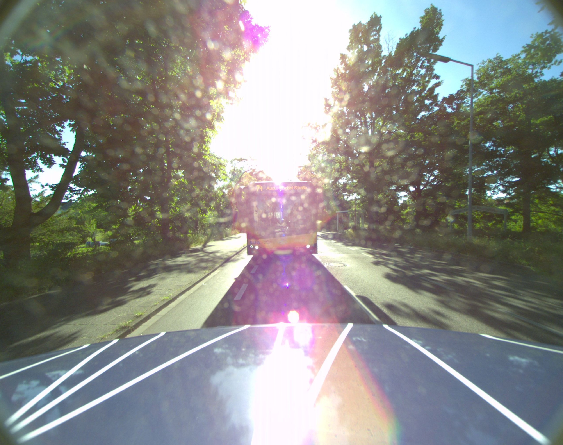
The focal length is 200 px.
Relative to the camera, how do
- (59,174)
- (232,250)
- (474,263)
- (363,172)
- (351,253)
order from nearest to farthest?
(59,174), (474,263), (351,253), (232,250), (363,172)

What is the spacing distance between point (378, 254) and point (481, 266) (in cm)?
372

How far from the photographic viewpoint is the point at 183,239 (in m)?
12.7

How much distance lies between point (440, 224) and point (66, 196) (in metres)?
29.2

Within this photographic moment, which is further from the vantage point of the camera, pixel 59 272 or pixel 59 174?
pixel 59 174

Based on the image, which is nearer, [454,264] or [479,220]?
[454,264]

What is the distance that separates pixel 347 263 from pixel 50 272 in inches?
350

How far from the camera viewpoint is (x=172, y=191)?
12903mm

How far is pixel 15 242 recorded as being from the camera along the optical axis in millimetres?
5074

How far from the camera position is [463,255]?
25.5 ft

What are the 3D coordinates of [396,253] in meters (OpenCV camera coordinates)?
(5.64, 1.50, 9.72)

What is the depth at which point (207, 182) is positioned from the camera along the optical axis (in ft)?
34.4

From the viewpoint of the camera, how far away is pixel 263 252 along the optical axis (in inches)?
270

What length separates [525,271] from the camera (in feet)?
18.5

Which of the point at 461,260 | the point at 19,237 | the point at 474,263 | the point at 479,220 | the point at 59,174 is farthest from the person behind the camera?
the point at 479,220

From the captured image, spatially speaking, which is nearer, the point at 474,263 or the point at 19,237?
the point at 19,237

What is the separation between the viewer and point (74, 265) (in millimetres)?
5965

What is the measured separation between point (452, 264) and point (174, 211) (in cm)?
1532

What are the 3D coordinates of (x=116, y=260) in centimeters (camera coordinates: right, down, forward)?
(-556, 128, 678)

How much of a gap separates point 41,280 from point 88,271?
3.42ft

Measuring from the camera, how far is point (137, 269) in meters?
6.57

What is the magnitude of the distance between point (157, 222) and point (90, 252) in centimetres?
547

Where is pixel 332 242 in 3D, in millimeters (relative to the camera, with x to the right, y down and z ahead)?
(3742, 1448, 14560)
